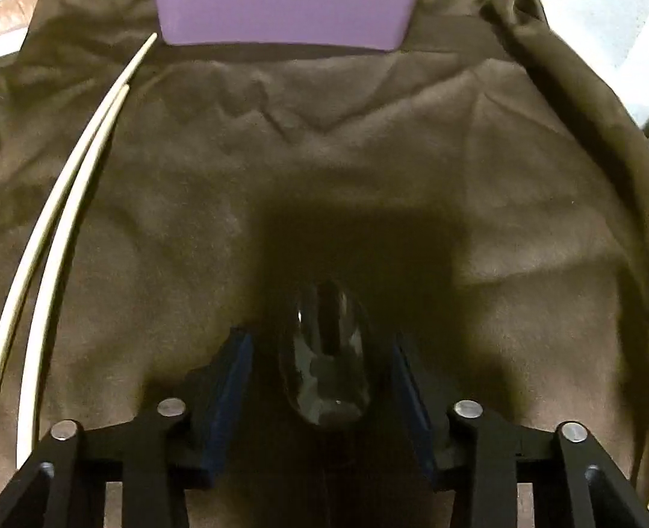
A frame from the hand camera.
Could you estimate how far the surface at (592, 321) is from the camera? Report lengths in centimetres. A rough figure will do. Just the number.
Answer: 14
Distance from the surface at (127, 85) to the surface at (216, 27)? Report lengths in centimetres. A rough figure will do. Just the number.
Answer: 7
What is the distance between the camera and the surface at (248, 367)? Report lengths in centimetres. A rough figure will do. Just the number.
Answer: 11
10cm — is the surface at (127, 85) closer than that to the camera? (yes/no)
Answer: No.
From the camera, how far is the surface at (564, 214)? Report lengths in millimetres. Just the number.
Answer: 174
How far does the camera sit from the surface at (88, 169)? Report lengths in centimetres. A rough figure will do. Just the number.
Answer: 15
